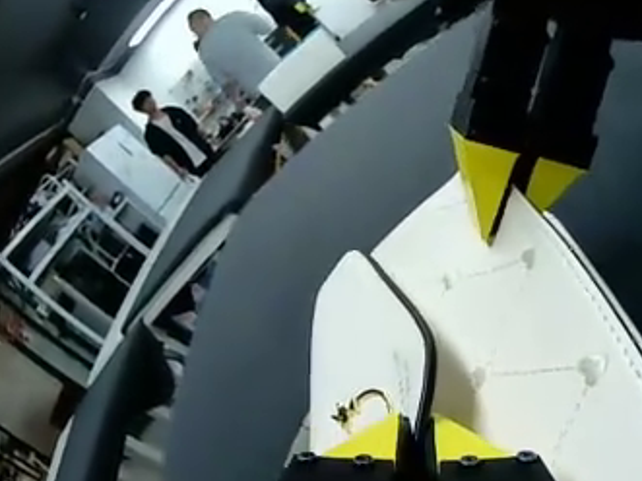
I want the depth gap: how far behind point [555, 460] is point [301, 220] in cm?
Answer:
43.0cm
If you stretched a string from point [538, 307] straight to point [301, 220], how long would it be in cm?
Answer:
41.3cm
How much further from the lens than point [121, 377] is point [167, 96] in cm?
Answer:
442.9cm
Ranking point [80, 355] and point [538, 307] by distance from the camera, which comes out farther?
Answer:
Point [80, 355]
Point [167, 96] is how far from point [255, 284] in cm?
Answer:
575.5cm
What's the range from the camera to point [255, 284] in cm?
Answer:
49.5cm
